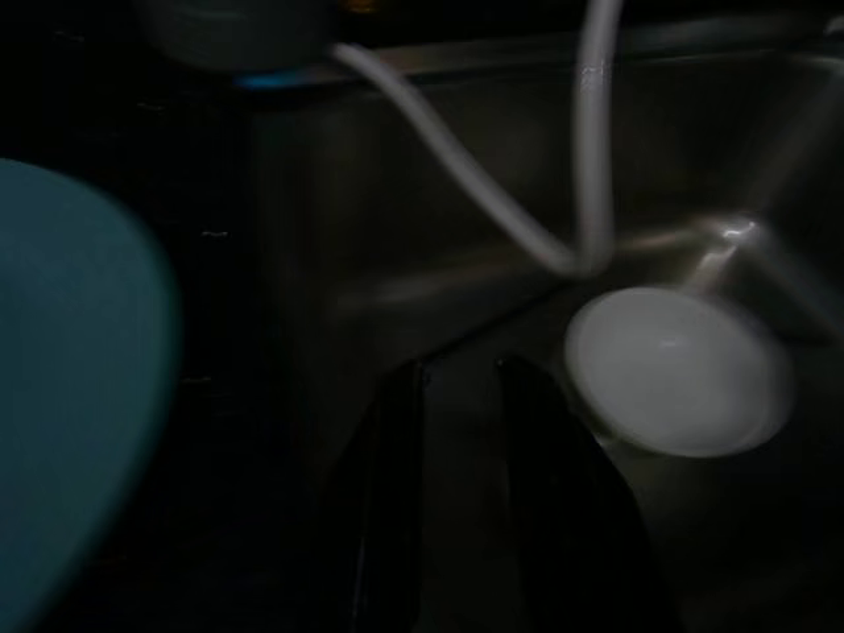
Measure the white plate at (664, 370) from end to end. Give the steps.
Physical span ≈ 19.2 cm
Opposite edges: (565, 360), (793, 385)
Apparent span = sqrt((793 - 565)^2 + (385 - 360)^2) = 229 px
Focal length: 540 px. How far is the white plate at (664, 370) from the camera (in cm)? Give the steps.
Distance from the camera = focal length * physical span / apparent span = 540 * 19.2 / 229 = 45.3 cm
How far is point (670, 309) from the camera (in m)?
0.457
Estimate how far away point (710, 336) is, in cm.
44.0
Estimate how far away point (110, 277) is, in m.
0.177
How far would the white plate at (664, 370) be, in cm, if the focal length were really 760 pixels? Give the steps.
Distance from the camera = focal length * physical span / apparent span = 760 * 19.2 / 229 = 63.7 cm
